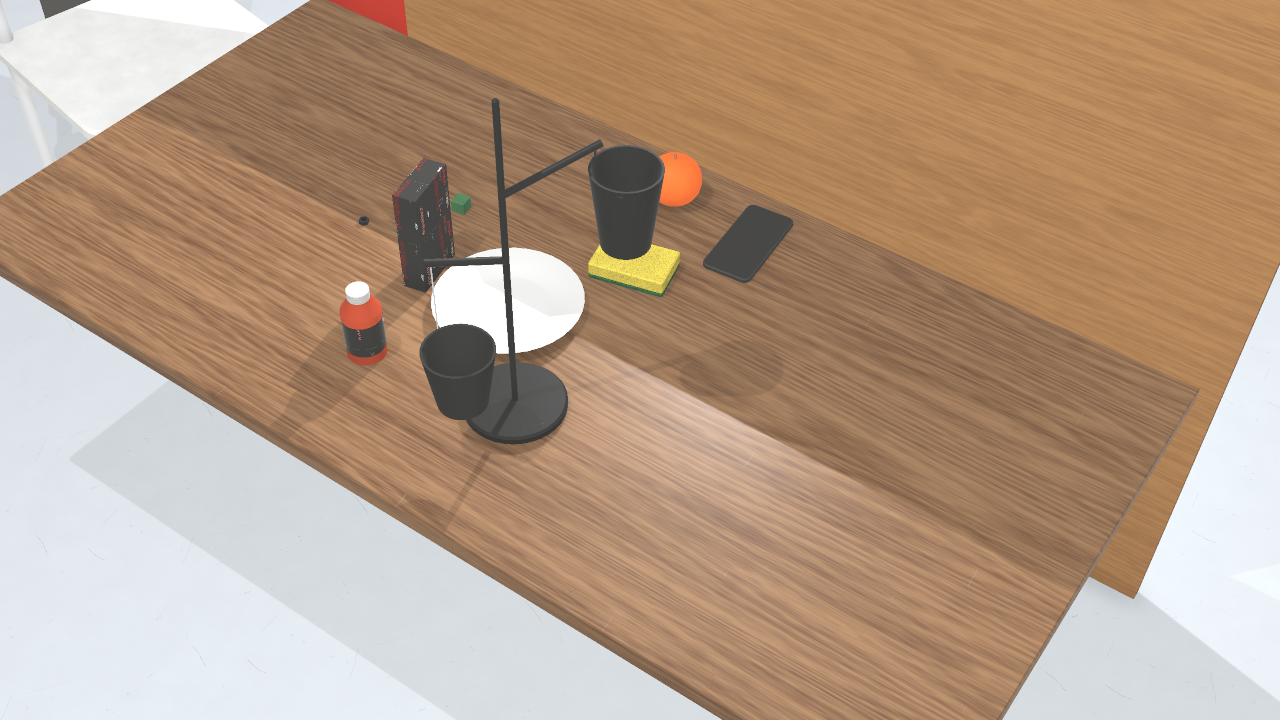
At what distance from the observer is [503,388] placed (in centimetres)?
193.2

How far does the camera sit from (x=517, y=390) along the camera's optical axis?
75.07 inches

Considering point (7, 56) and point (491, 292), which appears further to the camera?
point (7, 56)

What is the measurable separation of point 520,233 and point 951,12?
68.6cm

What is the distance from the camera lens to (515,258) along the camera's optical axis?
6.907 ft

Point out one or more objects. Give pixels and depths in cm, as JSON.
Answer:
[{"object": "phone", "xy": [748, 243], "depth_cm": 214.4}, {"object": "cup", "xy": [456, 360], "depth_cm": 181.7}]

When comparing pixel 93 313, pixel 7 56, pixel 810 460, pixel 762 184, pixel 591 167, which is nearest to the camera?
pixel 591 167

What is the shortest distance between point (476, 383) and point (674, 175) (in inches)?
21.93

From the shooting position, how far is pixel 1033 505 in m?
1.83

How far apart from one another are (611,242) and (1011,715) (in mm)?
1207

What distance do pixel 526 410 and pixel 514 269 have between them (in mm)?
272

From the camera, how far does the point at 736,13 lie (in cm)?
234.9

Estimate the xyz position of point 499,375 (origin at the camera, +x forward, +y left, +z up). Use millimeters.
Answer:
(1948, 183, -20)

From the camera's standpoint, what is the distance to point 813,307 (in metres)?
2.07

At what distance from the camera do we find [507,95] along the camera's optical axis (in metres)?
2.40

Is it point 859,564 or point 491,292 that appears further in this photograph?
point 491,292

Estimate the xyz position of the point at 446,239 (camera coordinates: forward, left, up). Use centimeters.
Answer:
(208.6, 26.9, 16.8)

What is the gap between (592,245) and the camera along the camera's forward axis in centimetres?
214.8
